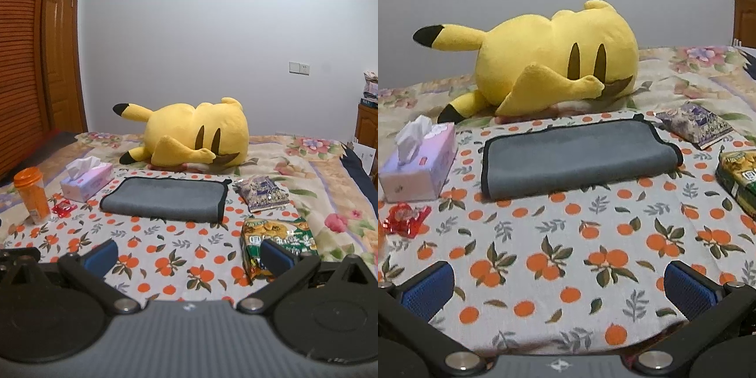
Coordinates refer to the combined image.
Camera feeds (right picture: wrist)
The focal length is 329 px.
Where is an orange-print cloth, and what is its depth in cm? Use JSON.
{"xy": [559, 236], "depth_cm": 39.1}
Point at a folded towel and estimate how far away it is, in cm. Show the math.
Pixel: (578, 159)
Opposite edges: (481, 170), (670, 142)
Span in the image = √((670 − 481)² + (170 − 142)²) = 191 px
Actual span ≈ 30.6 cm
Distance = focal length × actual span ÷ span in the image = 329 × 30.6 ÷ 191 = 52.7 cm
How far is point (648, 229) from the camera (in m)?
0.39
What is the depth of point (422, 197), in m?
0.46
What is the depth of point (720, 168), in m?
0.44
